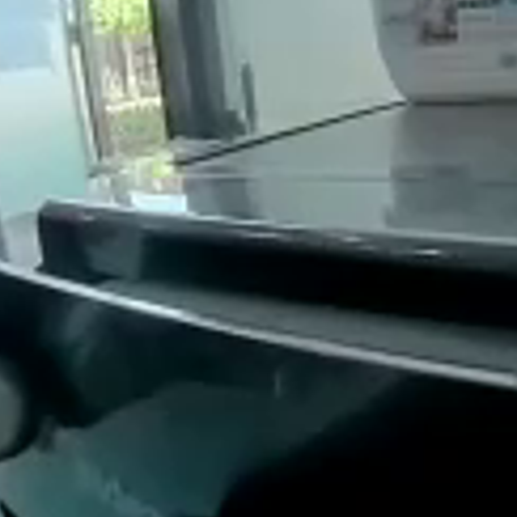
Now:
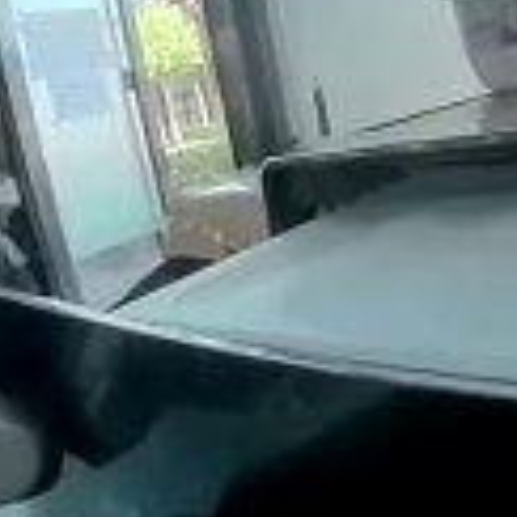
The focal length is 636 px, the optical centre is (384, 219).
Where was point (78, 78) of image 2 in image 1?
[18, 28]
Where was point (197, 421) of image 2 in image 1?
on the gripper
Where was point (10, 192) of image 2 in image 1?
out of view
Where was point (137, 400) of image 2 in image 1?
on the gripper
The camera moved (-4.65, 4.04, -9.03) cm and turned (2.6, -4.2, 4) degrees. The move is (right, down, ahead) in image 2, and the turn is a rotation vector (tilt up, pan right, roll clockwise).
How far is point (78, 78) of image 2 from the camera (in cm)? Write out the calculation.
In image 1: (18, 28)
Lens distortion: too large to triangulate
Depth ≈ 287.2 cm
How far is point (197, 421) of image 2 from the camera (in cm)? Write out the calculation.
In image 1: it moves with the camera, so can't triangulate
Depth ≈ 10.7 cm
